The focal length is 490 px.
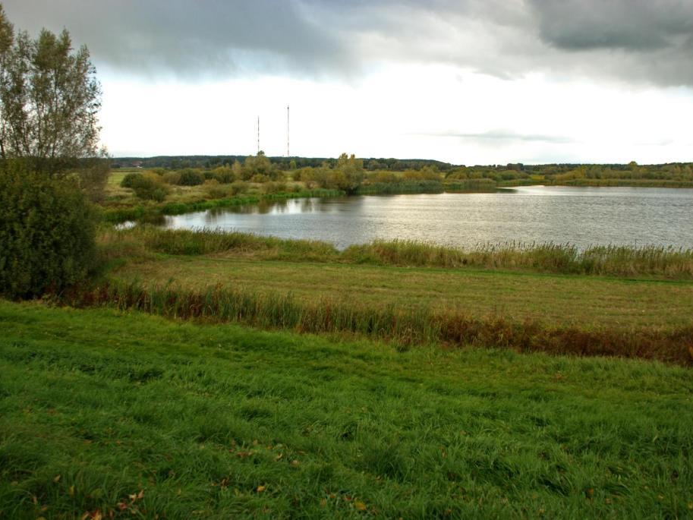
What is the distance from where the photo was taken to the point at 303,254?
73.0 feet

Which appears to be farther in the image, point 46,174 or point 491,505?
point 46,174

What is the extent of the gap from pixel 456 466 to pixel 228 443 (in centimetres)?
196

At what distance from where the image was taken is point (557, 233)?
32915mm

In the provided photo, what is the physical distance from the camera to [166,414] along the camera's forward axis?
15.8 ft

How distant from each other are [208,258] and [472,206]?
40.3 meters

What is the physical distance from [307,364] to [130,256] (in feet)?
52.5

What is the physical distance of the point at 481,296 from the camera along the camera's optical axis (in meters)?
14.5

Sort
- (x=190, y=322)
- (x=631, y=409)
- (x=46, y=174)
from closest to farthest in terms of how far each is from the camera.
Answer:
1. (x=631, y=409)
2. (x=190, y=322)
3. (x=46, y=174)

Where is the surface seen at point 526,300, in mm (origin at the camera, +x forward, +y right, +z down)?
(13929, 5137, 1149)

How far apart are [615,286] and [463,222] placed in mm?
24718

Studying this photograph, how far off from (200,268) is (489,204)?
4719 centimetres

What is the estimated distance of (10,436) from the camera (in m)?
3.57

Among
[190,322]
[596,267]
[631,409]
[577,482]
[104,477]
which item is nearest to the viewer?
[104,477]

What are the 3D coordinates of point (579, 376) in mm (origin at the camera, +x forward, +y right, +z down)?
(7447, 3569, 1779)

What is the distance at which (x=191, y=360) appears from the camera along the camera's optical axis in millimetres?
7401

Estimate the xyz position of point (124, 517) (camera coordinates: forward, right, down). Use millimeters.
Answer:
(2969, -1314, 1523)

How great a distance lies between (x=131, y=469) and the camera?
3535 mm

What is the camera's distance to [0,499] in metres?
2.90

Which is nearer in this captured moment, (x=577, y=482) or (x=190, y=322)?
(x=577, y=482)

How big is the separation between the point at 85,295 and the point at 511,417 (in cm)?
1055

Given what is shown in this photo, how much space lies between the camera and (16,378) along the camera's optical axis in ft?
18.3

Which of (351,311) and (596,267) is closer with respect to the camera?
(351,311)
